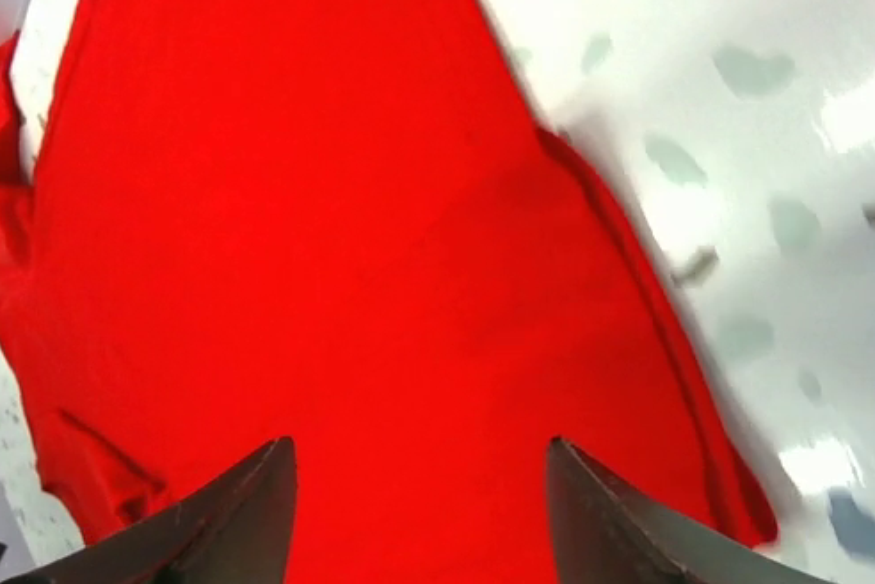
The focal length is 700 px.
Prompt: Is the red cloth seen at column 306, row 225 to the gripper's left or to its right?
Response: left

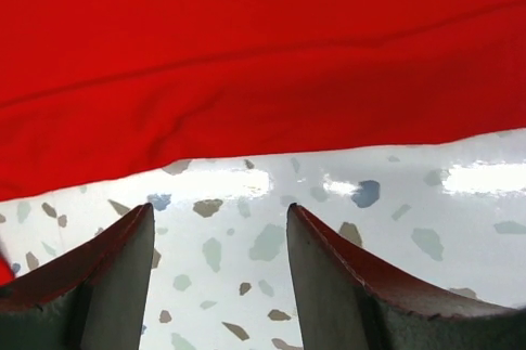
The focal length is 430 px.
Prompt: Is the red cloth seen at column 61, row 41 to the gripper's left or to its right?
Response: left

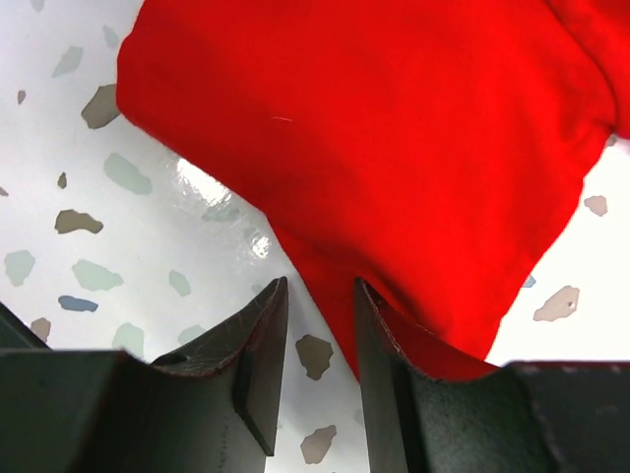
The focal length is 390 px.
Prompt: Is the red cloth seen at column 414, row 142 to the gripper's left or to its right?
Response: right

